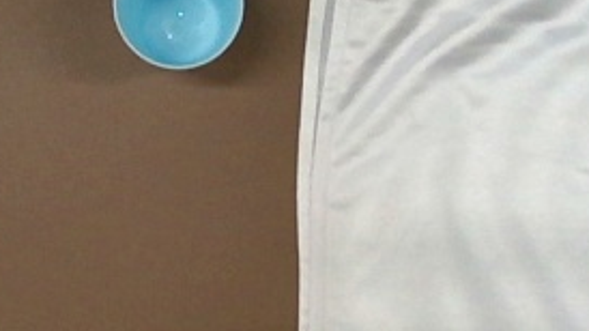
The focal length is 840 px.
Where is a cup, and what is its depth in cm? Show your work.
Pixel: (179, 7)
Opposite edges: (112, 4), (246, 4)
Span in the image = 246 - 112 = 134 px
True span ~ 8.4 cm
Depth = focal length * true span / span in the image = 840 * 8.4 / 134 = 52.7 cm
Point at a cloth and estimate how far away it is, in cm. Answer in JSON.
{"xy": [583, 317], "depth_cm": 58.3}
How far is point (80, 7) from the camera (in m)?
0.57
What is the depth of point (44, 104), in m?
0.58
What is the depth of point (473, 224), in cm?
57.9
